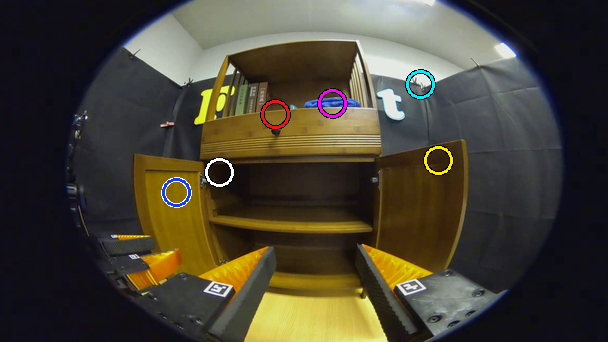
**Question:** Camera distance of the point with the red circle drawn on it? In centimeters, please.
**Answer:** Roughly 25.8 cm

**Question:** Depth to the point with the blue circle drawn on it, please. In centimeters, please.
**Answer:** Roughly 20.3 cm

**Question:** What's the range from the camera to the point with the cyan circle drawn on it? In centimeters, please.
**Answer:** Roughly 56.3 cm

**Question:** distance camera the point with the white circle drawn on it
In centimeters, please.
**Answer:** Roughly 33.6 cm

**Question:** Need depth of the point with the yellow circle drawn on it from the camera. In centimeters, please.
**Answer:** Roughly 11.7 cm

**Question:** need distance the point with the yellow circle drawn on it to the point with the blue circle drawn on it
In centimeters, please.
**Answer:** Roughly 33.7 cm

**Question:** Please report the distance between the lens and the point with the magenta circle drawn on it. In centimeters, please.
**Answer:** Roughly 30.3 cm

